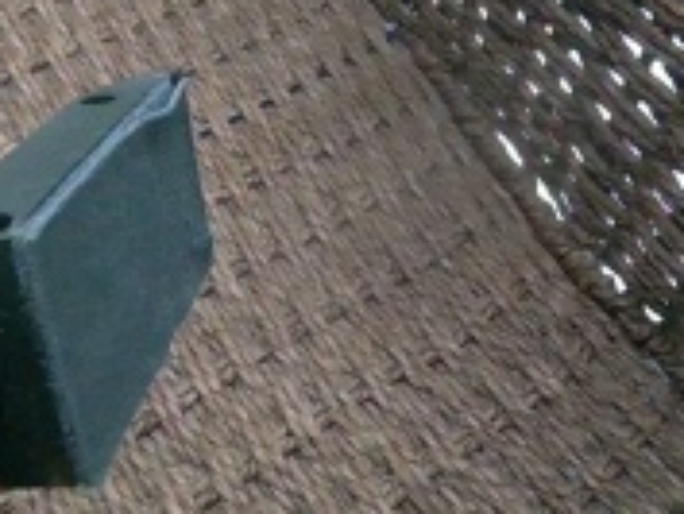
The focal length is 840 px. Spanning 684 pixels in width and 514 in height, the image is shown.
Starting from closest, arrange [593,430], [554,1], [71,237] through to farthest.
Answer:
1. [71,237]
2. [554,1]
3. [593,430]

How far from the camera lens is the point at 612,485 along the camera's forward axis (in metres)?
0.22

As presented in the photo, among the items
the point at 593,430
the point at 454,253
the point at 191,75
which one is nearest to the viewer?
the point at 593,430

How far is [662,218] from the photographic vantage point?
8.06 inches

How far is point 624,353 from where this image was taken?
0.24 m

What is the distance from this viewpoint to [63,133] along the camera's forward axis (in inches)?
3.63

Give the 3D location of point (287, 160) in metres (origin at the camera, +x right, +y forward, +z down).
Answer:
(-0.016, 0.269, -0.031)

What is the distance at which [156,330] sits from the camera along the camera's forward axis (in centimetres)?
10.1

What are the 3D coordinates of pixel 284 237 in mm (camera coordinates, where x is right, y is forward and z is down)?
(-16, 256, -6)

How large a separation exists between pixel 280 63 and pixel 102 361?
0.704 ft

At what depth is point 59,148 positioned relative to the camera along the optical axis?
89 mm

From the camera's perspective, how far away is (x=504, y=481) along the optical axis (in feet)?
0.72

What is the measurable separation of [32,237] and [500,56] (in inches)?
7.48

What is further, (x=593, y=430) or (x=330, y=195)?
(x=330, y=195)

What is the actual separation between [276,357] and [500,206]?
8.4cm

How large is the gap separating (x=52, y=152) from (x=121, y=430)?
0.03 metres

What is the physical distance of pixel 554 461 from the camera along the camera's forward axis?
8.76 inches

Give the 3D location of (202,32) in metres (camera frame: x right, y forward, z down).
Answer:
(-0.047, 0.294, -0.078)

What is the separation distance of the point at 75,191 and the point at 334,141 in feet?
0.64

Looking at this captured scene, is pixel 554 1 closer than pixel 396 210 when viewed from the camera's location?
Yes

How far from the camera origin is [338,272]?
25.0cm

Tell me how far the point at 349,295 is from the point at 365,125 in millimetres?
62

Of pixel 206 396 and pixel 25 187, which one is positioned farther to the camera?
pixel 206 396
